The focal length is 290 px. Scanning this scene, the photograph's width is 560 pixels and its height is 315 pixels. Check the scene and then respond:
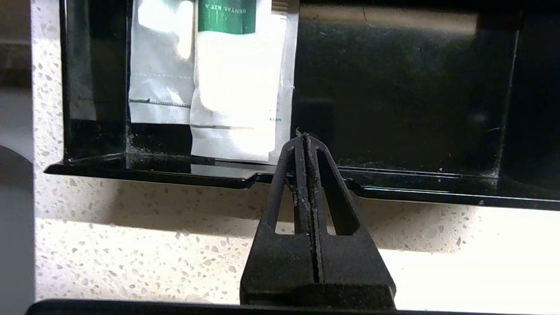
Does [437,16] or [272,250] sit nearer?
[272,250]

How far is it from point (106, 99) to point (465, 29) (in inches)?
7.57

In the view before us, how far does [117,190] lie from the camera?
18.5 cm

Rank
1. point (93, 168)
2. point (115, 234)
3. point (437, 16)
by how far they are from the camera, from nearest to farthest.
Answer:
1. point (93, 168)
2. point (437, 16)
3. point (115, 234)

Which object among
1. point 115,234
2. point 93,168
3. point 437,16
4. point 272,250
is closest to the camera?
point 272,250

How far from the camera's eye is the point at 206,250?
18.4cm

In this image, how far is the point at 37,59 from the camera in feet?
0.57

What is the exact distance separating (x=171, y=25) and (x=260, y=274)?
13.6cm

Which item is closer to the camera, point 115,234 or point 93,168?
point 93,168

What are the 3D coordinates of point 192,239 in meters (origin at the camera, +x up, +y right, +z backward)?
(-0.052, -0.056, -0.185)

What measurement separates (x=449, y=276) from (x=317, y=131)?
4.63 inches

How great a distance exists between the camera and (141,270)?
190 millimetres

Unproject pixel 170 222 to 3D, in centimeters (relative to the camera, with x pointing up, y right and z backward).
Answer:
(-4.1, -7.0, -18.4)

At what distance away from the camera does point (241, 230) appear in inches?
7.13

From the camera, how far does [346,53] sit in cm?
15.8

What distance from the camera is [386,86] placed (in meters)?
0.16

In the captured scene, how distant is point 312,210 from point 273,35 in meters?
0.10

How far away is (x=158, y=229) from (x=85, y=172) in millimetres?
79

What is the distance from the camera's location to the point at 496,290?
16.7 centimetres

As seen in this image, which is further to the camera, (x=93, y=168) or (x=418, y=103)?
(x=418, y=103)

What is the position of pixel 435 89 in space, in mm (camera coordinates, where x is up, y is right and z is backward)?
(39, 87, -159)

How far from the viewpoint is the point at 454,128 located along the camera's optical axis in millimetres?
162

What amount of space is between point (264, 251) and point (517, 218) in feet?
0.55
